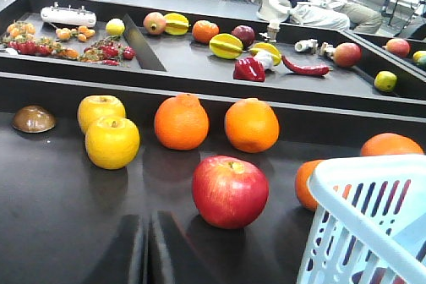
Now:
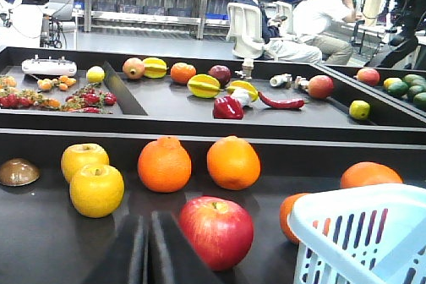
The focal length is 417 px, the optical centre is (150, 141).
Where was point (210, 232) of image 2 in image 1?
[224, 190]
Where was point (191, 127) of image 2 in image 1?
[210, 86]
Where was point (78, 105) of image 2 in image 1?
[96, 57]
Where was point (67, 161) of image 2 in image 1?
[83, 111]
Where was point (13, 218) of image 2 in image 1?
[28, 163]
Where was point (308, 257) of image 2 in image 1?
[324, 221]
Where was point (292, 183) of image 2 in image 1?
[310, 150]
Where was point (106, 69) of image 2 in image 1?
[126, 22]
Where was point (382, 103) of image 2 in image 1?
[410, 75]
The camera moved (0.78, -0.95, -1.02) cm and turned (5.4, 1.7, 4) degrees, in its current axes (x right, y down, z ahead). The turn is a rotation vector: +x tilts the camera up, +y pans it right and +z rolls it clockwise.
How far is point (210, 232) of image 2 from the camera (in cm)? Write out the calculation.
Same point in image 1: (224, 190)
Lens distortion: small
Corrected for the turn = (224, 190) rotated by (-5.4, -1.7, -4) degrees = (217, 225)
Parallax in x = 217 - 210 = 7 px, too small to triangulate
Depth: about 51.1 cm
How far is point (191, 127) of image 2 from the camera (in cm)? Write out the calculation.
Same point in image 1: (210, 86)
Lens distortion: small
Corrected for the turn = (210, 86) rotated by (-5.4, -1.7, -4) degrees = (194, 122)
Parallax in y = 122 - 127 = -5 px, too small to triangulate
Depth: about 90.2 cm
